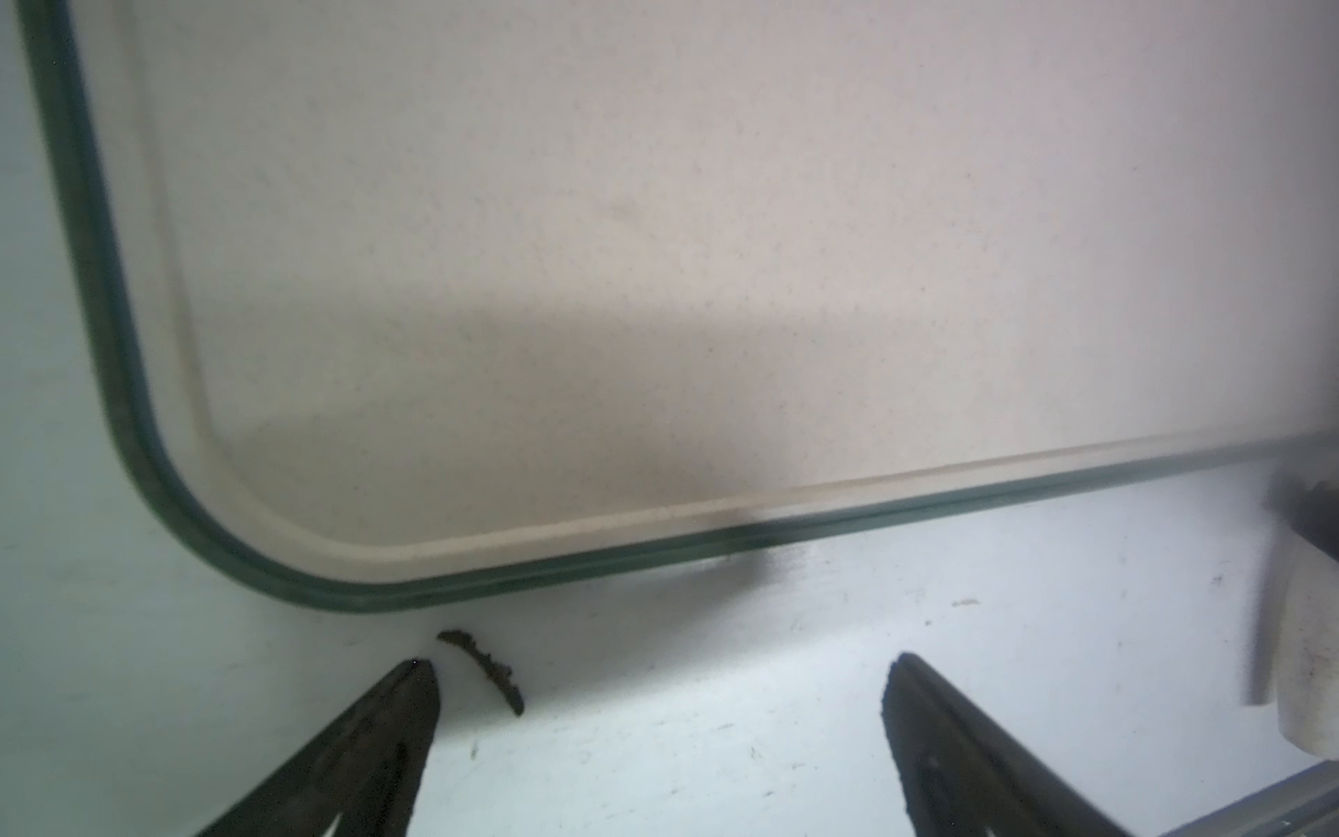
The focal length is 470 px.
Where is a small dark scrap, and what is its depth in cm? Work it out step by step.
Position in the image: (499, 672)
Opposite edges: (450, 629), (524, 702)
Apparent size = sqrt((524 - 450)^2 + (702 - 629)^2) = 104 px
Actual size: about 2.3 cm
Depth = focal length * actual size / apparent size = 470 * 2.3 / 104 = 10.4 cm
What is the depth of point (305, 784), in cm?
6.3
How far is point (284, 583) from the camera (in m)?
0.085
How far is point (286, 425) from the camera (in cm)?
8.2
